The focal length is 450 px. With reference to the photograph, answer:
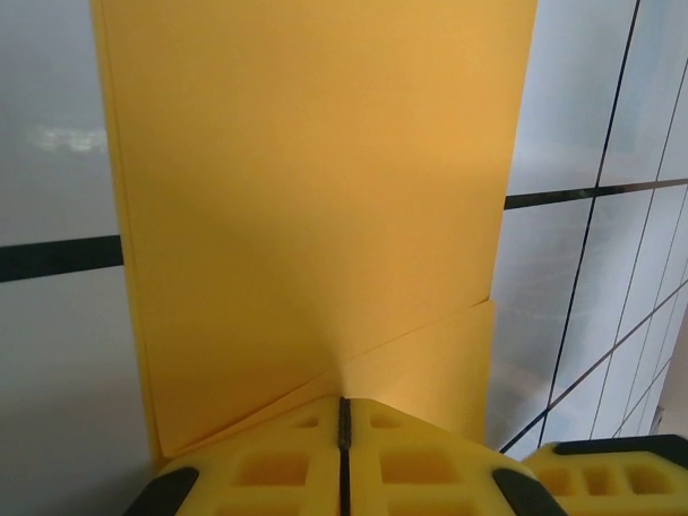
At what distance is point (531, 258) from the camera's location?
14.9 centimetres

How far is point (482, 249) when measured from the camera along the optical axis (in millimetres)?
123

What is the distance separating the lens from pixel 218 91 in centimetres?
6.0

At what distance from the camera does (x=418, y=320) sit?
109 millimetres

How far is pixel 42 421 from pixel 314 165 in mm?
53

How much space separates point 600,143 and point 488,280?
85 millimetres

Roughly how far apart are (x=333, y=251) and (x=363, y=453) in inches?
1.38

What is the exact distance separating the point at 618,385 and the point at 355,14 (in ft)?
1.108

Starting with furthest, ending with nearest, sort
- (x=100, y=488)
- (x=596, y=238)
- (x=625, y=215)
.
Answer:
(x=625, y=215), (x=596, y=238), (x=100, y=488)

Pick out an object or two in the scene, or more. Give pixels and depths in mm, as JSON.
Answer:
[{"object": "paper", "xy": [318, 186], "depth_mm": 77}]

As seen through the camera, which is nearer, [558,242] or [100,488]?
[100,488]

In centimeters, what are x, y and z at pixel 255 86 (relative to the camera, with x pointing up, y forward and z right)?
(2.5, 6.4, -1.3)

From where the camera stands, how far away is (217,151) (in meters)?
0.062

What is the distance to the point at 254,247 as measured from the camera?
0.233ft

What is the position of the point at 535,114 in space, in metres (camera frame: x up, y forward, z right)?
(0.041, 0.127, 0.054)

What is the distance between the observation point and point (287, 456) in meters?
0.071

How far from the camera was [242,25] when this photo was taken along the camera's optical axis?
0.060 meters

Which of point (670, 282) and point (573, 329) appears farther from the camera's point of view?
point (670, 282)
